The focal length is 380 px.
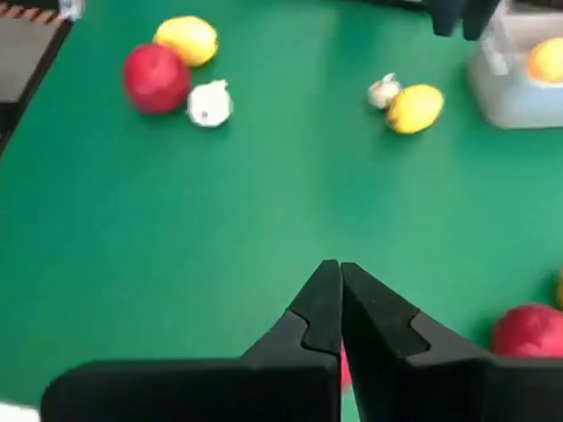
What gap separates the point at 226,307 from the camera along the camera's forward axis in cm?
34.2

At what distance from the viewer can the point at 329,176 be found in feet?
1.33

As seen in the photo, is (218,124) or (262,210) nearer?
(262,210)

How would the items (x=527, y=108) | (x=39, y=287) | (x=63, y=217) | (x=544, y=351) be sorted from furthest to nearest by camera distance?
(x=527, y=108), (x=63, y=217), (x=39, y=287), (x=544, y=351)

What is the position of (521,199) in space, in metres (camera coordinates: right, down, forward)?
(0.266, -0.012, 0.405)

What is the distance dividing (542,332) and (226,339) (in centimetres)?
25.6

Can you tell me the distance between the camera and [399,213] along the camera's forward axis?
39.0cm

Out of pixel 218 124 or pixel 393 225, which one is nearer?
pixel 393 225

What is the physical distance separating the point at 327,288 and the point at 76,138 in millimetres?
405

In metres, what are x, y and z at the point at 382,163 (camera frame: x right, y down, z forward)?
(0.113, -0.053, 0.416)

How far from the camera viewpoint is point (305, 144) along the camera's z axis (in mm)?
421

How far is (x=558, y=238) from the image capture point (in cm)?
38.7

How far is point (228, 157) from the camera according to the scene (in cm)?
41.0

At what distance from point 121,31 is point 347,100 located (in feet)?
0.96

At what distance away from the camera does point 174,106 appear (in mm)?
409

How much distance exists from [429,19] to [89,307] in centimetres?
54.9

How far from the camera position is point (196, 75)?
0.46m
